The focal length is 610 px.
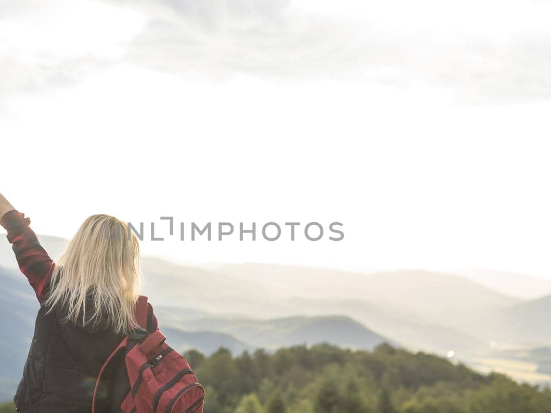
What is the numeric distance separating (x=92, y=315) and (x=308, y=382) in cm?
7592

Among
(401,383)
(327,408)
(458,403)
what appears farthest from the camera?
(401,383)

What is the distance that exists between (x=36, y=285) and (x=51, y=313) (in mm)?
241

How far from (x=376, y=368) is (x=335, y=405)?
35.5 meters

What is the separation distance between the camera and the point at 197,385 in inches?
113

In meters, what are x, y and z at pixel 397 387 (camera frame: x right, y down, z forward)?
(14.34, 21.43, 73.15)

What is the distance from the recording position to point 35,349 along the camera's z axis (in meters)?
2.84

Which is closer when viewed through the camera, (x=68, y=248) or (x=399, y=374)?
(x=68, y=248)

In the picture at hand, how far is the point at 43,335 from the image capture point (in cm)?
281

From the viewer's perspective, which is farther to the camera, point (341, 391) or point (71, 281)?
point (341, 391)

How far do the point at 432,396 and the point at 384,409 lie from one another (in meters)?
17.9

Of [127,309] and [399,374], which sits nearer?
[127,309]

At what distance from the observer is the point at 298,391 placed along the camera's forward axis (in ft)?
223

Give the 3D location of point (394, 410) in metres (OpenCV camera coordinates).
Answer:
(9.44, 16.34, 49.30)

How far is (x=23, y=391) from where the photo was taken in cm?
285

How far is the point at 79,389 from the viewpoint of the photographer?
2.74 metres

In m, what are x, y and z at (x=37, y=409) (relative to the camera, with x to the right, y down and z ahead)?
(-1.12, 0.96, 2.78)

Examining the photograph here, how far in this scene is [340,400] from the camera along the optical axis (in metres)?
46.3

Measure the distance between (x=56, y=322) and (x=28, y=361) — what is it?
27 cm

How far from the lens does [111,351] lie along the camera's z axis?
281 cm

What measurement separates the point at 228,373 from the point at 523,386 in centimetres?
3741

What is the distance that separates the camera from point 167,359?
2.86m

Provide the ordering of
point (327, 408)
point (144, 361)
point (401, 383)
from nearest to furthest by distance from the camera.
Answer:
1. point (144, 361)
2. point (327, 408)
3. point (401, 383)
